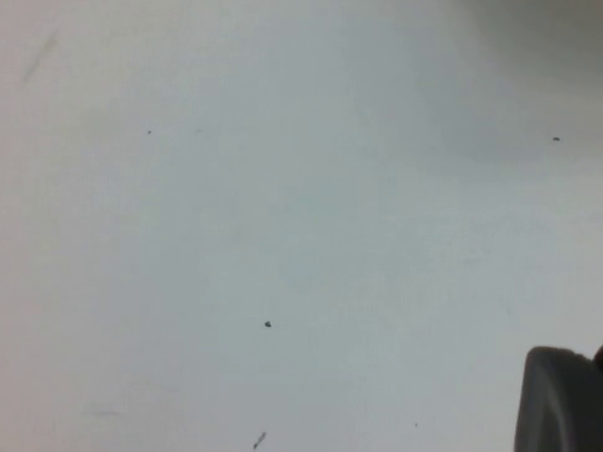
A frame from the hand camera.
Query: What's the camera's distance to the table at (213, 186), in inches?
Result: From the lens, the table at (213, 186) is about 14.1 in away.
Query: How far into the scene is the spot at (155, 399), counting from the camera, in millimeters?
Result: The spot at (155, 399) has a depth from the camera of 269 mm.
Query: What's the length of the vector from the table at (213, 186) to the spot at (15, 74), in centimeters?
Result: The straight-line distance between the table at (213, 186) and the spot at (15, 74) is 17.9 cm.
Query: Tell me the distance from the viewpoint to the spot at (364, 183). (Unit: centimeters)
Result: The spot at (364, 183) appears at a camera distance of 35.0 cm.
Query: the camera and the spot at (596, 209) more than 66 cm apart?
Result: No.
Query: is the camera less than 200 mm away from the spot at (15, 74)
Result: No.
